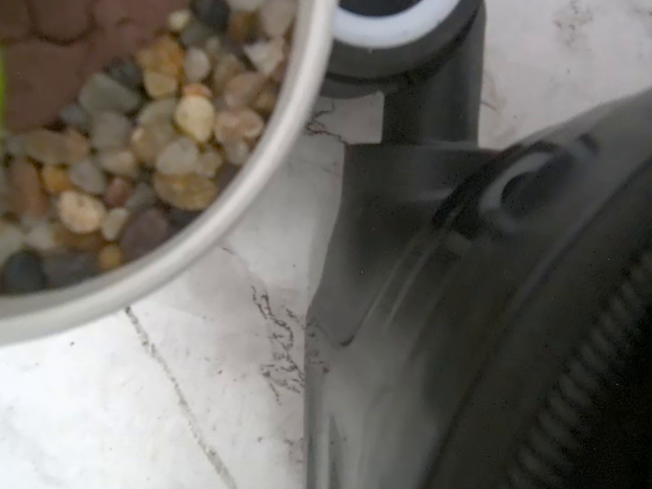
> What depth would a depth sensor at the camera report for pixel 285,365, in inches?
About 6.5 inches
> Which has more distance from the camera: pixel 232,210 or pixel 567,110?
Pixel 567,110
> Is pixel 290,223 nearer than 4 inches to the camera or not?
Nope
